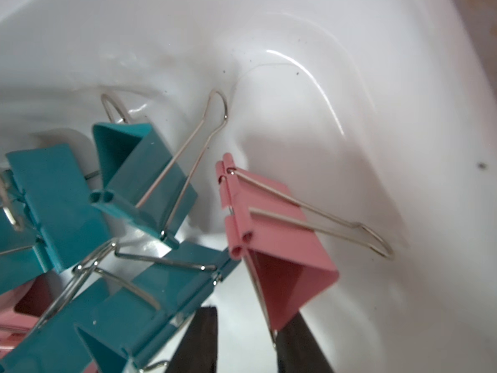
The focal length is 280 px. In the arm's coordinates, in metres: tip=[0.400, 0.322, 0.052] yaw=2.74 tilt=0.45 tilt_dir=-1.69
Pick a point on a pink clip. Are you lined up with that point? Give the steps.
Pink clip: at (303, 273)
Going straight down, the gripper lands at: (254, 282)
Gap right in the image ≈ 0.019 m
Gap up in the image ≈ 0.021 m
Image right, in the arm's axes = (cos(yaw), sin(yaw)) = (cos(2.74), sin(2.74)) = (-0.920, 0.391)
Image up, in the arm's axes = (-sin(yaw), cos(yaw)) = (-0.391, -0.920)
Move = gap right * image right + gap up * image up = 0.019 * (-0.920, 0.391) + 0.021 * (-0.391, -0.920) = (-0.026, -0.012) m
Target = tip + move = (0.400, 0.322) + (-0.026, -0.012) = (0.374, 0.310) m
Distance to move = sqrt((-0.026)^2 + (-0.012)^2) = 0.029 m
Lined up (within 0.02 m)? 0.029 >= 0.02, so no
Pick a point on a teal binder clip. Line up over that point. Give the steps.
Teal binder clip: at (147, 193)
Going straight down, the gripper lands at: (254, 282)
Gap right in the image ≈ -0.032 m
Gap up in the image ≈ 0.043 m
Image right, in the arm's axes = (cos(yaw), sin(yaw)) = (cos(2.74), sin(2.74)) = (-0.920, 0.391)
Image up, in the arm's axes = (-sin(yaw), cos(yaw)) = (-0.391, -0.920)
Move = gap right * image right + gap up * image up = -0.032 * (-0.920, 0.391) + 0.043 * (-0.391, -0.920) = (0.013, -0.052) m
Target = tip + move = (0.400, 0.322) + (0.013, -0.052) = (0.413, 0.270) m
Distance to move = sqrt(0.013^2 + (-0.052)^2) = 0.054 m
Lined up before moving (within 0.02 m)? 0.054 >= 0.02, so no
